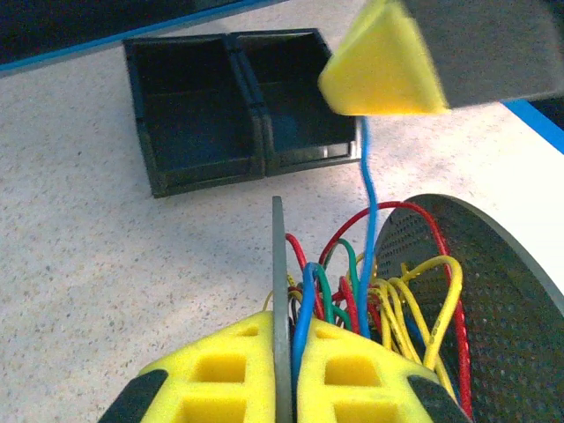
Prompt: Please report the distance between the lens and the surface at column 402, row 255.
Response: It's roughly 177 millimeters from the lens.

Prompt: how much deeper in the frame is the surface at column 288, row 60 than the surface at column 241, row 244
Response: Around 94 millimeters, I think.

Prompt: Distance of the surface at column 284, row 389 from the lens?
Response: The surface at column 284, row 389 sits about 64 millimeters away.

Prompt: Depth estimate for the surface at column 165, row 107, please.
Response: Around 435 millimeters.

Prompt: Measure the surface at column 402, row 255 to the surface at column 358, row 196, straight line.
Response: Somewhere around 252 millimeters.

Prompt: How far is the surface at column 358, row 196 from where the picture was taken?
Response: 424 millimeters from the camera.

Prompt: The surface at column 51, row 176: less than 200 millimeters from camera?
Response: No

